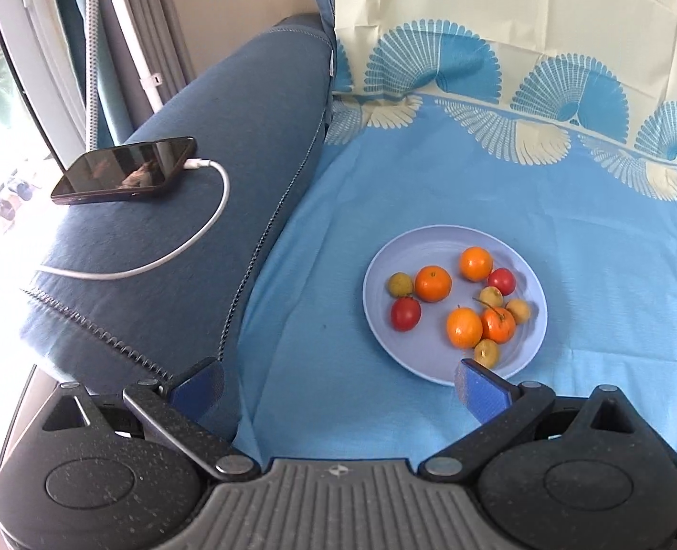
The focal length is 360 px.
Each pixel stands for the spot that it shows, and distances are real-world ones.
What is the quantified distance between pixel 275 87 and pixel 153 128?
0.178 meters

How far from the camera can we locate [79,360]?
0.617ft

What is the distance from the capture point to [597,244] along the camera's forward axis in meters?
0.398

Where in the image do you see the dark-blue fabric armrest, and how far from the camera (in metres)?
[184,223], 0.268 metres

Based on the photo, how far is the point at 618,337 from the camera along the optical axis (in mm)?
314

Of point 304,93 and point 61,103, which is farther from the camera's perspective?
point 61,103

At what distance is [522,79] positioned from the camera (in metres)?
0.521

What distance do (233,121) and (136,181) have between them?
144mm

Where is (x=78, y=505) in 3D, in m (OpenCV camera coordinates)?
(-0.045, 0.039, 0.038)

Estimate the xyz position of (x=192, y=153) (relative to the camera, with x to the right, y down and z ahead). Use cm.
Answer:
(-13.0, -10.8, 28.5)

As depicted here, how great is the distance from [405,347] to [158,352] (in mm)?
221

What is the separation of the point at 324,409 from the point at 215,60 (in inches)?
37.28

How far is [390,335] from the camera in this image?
13.41 inches

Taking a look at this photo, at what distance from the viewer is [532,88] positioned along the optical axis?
52.6 centimetres

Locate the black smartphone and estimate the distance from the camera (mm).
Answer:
[125,176], 266 mm

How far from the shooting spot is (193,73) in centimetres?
85.4

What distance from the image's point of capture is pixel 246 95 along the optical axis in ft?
1.291

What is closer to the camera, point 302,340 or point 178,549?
point 178,549

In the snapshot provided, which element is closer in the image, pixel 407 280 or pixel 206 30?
pixel 407 280
